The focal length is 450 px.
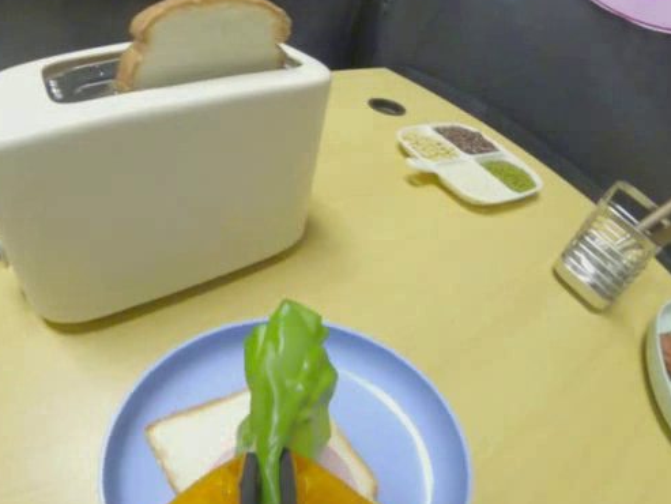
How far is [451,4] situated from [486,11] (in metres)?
0.08

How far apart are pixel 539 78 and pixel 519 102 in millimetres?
70

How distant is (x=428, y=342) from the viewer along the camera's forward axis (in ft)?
1.07

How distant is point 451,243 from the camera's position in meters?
0.42

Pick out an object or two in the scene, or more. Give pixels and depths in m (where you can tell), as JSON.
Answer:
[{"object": "white toaster", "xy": [140, 179], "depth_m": 0.208}, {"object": "divided condiment dish", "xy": [471, 162], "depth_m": 0.512}, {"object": "green leaf", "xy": [286, 382], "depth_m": 0.142}, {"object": "wire holder", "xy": [603, 256]}, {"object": "blue plate", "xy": [406, 424], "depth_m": 0.251}]

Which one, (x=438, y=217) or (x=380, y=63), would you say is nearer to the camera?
(x=438, y=217)

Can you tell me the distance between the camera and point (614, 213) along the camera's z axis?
0.35 meters

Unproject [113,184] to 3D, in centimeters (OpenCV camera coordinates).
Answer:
(-10.8, -4.1, 20.0)

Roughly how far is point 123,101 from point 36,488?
249 millimetres

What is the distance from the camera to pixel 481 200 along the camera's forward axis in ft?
1.49

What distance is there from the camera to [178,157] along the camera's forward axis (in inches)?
8.44

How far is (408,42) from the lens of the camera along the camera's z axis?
0.82 m

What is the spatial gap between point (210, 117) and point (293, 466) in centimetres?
18.2

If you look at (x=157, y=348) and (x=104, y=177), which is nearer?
(x=104, y=177)

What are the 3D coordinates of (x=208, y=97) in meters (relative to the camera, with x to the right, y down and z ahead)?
(-0.059, -0.089, 0.202)

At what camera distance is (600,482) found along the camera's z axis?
256mm

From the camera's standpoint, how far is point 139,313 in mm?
288

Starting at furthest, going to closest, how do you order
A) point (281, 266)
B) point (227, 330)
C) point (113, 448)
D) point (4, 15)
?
point (4, 15)
point (281, 266)
point (227, 330)
point (113, 448)
